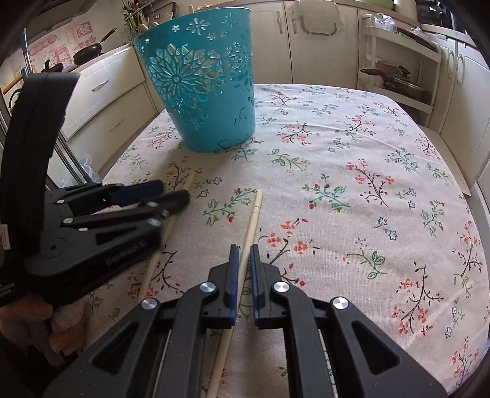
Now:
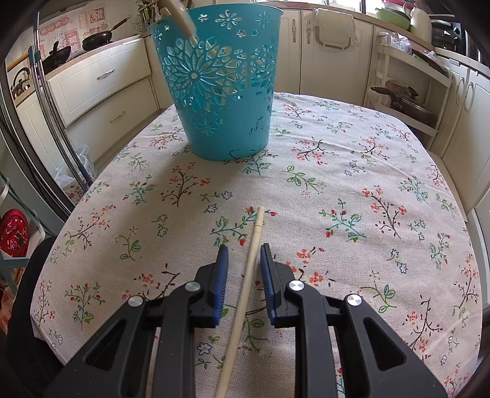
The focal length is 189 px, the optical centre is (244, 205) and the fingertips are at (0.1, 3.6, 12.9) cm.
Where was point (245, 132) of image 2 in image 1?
[229, 123]
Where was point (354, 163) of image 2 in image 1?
[338, 140]
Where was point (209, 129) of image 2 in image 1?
[196, 124]
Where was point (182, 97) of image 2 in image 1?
[170, 99]
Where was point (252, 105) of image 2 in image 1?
[232, 98]
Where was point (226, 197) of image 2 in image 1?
[217, 182]
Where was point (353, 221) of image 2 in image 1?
[337, 193]
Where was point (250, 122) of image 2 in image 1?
[233, 113]
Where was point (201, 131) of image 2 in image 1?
[190, 127]
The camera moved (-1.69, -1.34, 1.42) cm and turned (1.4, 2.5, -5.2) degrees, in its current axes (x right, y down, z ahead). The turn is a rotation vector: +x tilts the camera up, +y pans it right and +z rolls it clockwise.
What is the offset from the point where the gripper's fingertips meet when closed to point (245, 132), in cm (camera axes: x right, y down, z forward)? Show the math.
In image 1: (229, 123)
Lens distortion: small
Without the rotation = (229, 123) rotated by (-1.4, -2.5, 5.2) degrees = (228, 127)
Parallax in x = 228 − 245 = -17 px
Pixels from centre = 228 − 244 = -16 px
Depth = (focal length × move right − pixels from centre × move ahead) ÷ parallax = (189 × (-1.69) − (-16) × 1.42) ÷ (-17) = (-319.41 − (-22.72)) ÷ (-17) = -296.69 ÷ (-17) = 17.5 cm
Right of the camera ≈ 0.0 cm
Down from the camera ≈ -7.1 cm
Offset = (right, down, depth) − fingertips = (0.0, -7.1, 17.5) − (0.1, 3.6, 12.9) = (-0.1, -10.7, 4.6) cm
Is that point where the fingertips would close? no
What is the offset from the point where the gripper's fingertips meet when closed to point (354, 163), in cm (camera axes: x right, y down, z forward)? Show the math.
In image 1: (338, 140)
Lens distortion: too large to triangulate
Depth by eye ≈ 18.4 cm
Right of the camera ≈ 12.3 cm
Down from the camera ≈ -4.8 cm
Offset = (right, down, depth) − fingertips = (12.3, -4.8, 18.4) − (0.1, 3.6, 12.9) = (12.2, -8.4, 5.5) cm
Is that point where the fingertips would close? no
